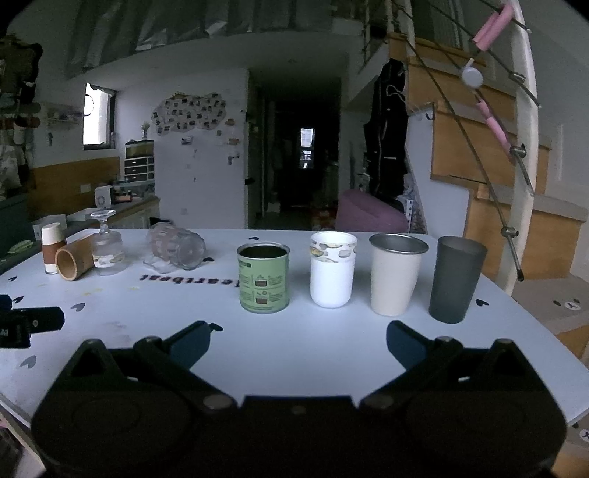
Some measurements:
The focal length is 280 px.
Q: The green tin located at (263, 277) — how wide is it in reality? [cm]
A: 7 cm
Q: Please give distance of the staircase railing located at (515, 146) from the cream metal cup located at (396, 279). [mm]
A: 392 mm
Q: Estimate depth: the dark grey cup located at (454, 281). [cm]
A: 32 cm
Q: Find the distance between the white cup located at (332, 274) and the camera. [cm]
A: 36 cm
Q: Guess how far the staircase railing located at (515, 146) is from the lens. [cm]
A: 39 cm
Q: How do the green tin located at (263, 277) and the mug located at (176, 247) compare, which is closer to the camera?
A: the green tin
